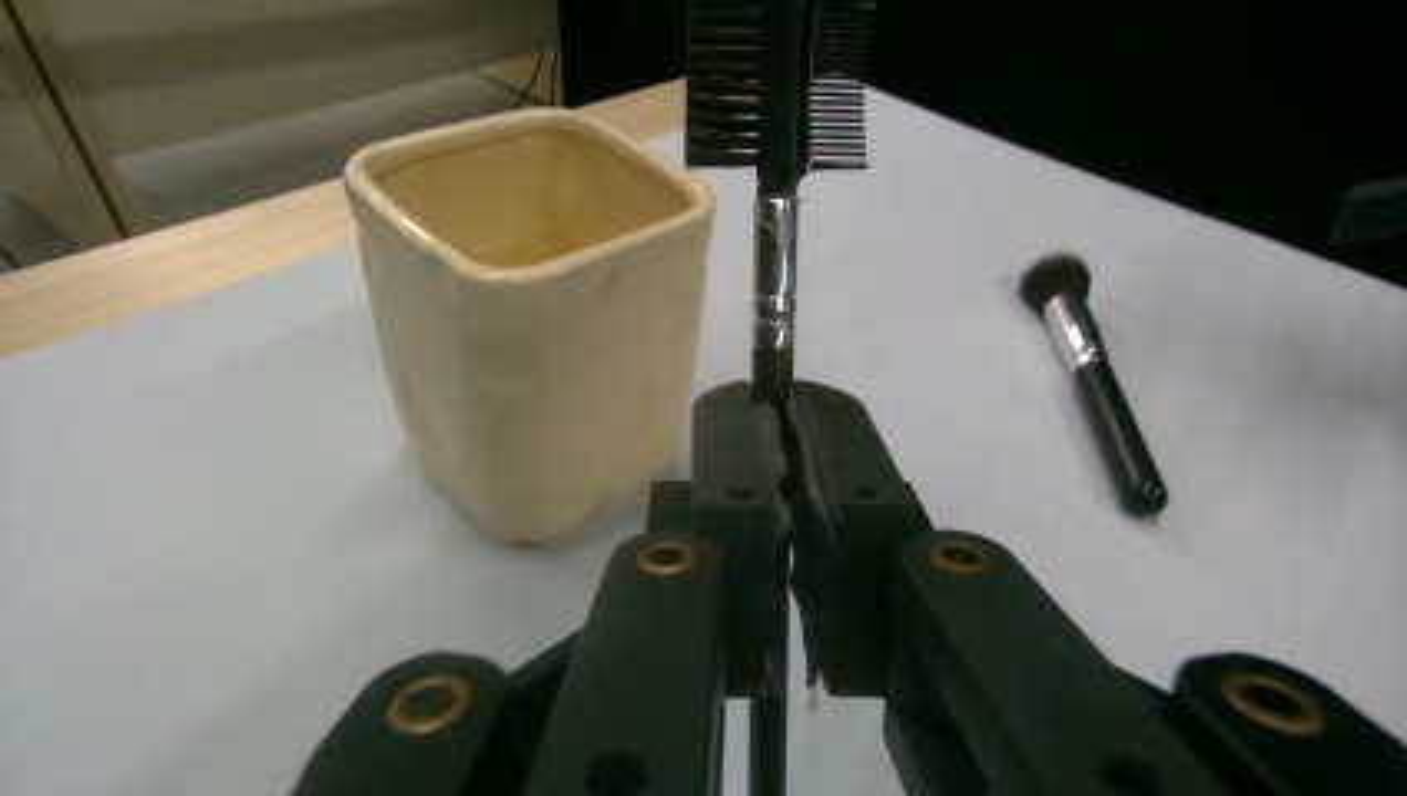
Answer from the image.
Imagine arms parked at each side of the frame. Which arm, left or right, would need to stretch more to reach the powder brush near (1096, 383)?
left

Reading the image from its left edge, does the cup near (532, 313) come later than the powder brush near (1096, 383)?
no

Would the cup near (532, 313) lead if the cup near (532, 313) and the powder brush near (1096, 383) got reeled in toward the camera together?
yes

